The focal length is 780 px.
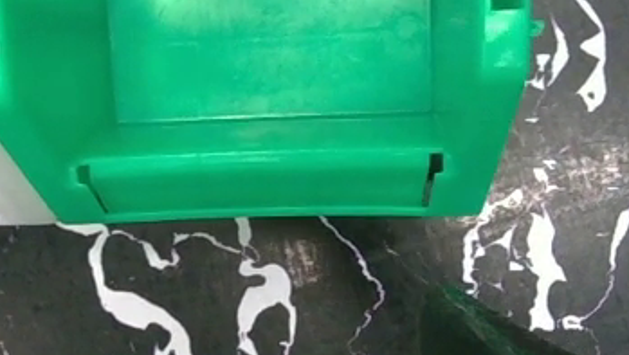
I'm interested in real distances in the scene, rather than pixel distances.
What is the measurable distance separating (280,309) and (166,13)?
10.2 cm

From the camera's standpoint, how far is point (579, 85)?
0.791 ft

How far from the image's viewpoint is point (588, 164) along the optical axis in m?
0.24

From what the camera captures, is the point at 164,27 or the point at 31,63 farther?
the point at 164,27

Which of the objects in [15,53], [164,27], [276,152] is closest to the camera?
[15,53]

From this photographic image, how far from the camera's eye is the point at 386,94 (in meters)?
0.24

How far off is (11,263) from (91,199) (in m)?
0.07

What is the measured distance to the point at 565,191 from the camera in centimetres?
24.7

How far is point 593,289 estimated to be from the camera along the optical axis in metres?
0.25

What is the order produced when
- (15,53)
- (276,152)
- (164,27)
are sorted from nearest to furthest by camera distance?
(15,53) → (276,152) → (164,27)

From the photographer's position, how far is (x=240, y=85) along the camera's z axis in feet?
0.80

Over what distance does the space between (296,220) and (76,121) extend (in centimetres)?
7.8

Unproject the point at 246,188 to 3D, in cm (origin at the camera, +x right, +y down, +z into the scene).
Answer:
(-1.9, 0.3, 20.9)

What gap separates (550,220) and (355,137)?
0.241ft

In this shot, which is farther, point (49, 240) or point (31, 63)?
point (49, 240)

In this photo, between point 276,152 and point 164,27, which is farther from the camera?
point 164,27

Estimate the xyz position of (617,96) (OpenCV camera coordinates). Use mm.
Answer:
(88, -24, 241)

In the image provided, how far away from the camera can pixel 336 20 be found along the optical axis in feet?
0.78

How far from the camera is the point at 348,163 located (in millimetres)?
202

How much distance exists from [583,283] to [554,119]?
0.05m

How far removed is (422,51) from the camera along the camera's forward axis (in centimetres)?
23.9

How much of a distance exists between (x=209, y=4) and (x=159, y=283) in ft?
0.30

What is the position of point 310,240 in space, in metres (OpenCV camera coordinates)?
(-0.002, 0.020, 0.253)
